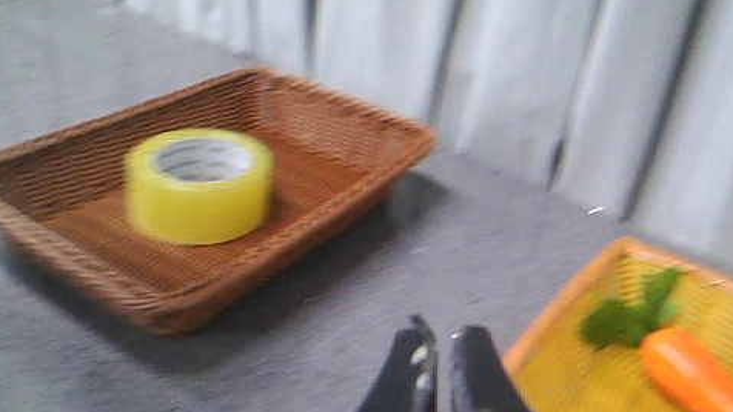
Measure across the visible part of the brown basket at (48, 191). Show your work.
Actual span ≈ 34.4 cm
Edge pixels: (37, 259), (428, 127)
Span in pixels = √((428 - 37)² + (259 - 127)²) = 413 px
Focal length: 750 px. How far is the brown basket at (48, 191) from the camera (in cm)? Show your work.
Depth = focal length × actual span / span in pixels = 750 × 34.4 / 413 = 62.5 cm
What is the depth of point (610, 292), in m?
0.565
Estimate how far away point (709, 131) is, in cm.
67.9
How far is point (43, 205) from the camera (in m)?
0.609
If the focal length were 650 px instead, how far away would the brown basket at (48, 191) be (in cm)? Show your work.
Depth = focal length × actual span / span in pixels = 650 × 34.4 / 413 = 54.1 cm
